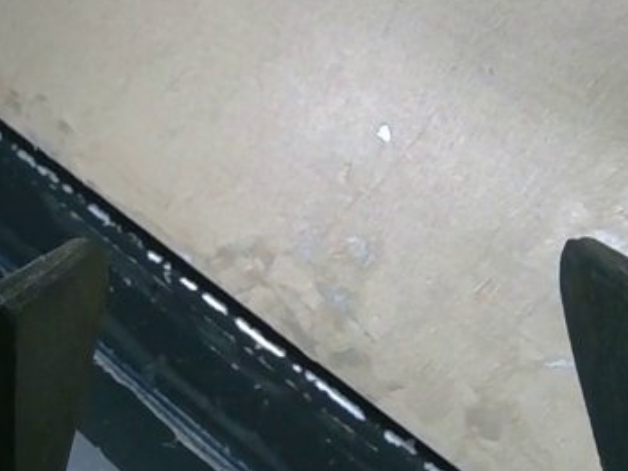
Prompt: depth from camera for the point at (492, 319)
Use cm. No need to be exact. Digits only.
Response: 27

Prompt: Camera distance of the point at (339, 199) in cm? No need to be exact. Digits only.
Response: 29

Prompt: Measure how far the point at (108, 188) and the point at (584, 40) are from each other. Use cm. No need to be exact. Digits only.
Response: 22

Prompt: In terms of distance to the camera, which is greater: the point at (108, 188) or the point at (584, 40)?
Response: point at (108, 188)

Prompt: Is the point at (88, 47) farther from the camera than the point at (326, 196), or is it the other way around?
Response: point at (88, 47)

Prompt: Depth reading at the point at (577, 210) in cm? No need to be exact. Digits only.
Response: 24

